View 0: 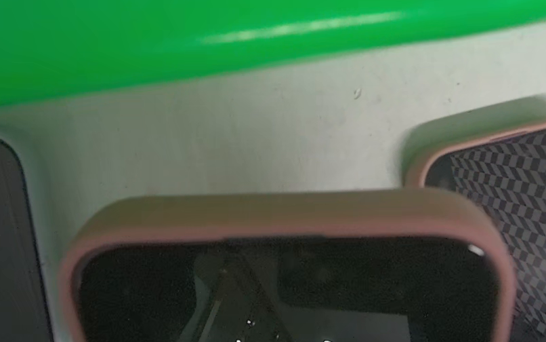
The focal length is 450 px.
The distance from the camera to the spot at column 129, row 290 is 7.3 centimetres.
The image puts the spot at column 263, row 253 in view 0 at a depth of 7.1 centimetres.
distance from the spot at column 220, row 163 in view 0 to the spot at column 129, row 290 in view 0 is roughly 7.9 centimetres
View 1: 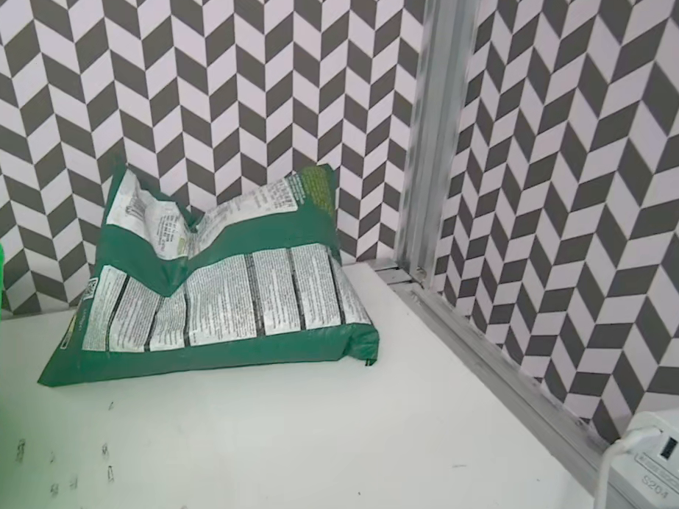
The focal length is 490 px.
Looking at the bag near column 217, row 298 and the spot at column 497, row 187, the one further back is the spot at column 497, row 187.
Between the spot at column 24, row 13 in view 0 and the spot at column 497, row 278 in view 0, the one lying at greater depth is the spot at column 497, row 278 in view 0.
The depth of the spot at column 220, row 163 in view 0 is 15.0 centimetres.
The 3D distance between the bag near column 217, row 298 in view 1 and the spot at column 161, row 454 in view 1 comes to 11.4 centimetres.
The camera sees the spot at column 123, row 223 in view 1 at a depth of 37.0 centimetres.
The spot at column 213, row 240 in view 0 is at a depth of 6.9 centimetres.
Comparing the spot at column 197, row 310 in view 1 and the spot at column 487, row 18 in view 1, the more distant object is the spot at column 487, row 18 in view 1.
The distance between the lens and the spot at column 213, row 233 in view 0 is 6.9 centimetres.
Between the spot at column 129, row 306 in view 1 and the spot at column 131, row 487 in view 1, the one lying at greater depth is the spot at column 129, row 306 in view 1.
